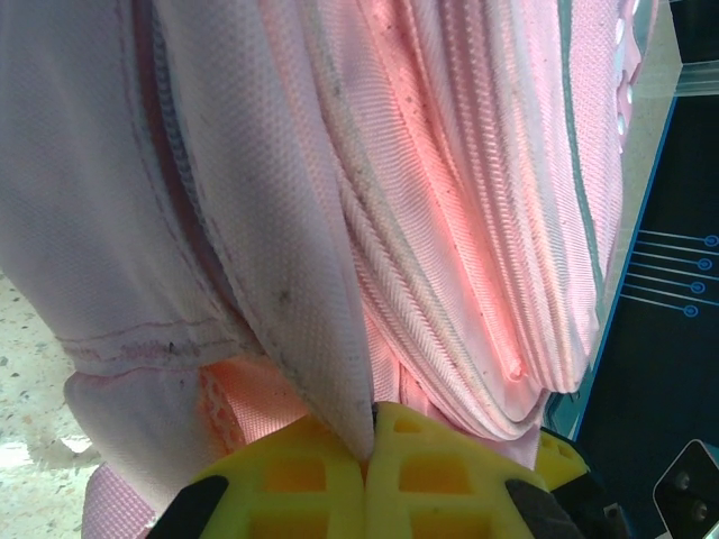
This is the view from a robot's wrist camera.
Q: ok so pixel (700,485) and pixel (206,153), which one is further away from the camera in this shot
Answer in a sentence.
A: Ranking pixel (700,485) and pixel (206,153) by depth, the farther comes out as pixel (700,485).
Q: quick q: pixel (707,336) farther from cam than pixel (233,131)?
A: Yes
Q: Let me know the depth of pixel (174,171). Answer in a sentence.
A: The distance from the camera to pixel (174,171) is 7 cm.
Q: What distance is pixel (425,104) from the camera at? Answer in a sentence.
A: Seen from the camera, pixel (425,104) lies at a depth of 9 cm.
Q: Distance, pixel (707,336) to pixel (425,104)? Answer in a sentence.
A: The Euclidean distance from pixel (707,336) to pixel (425,104) measures 75 cm.
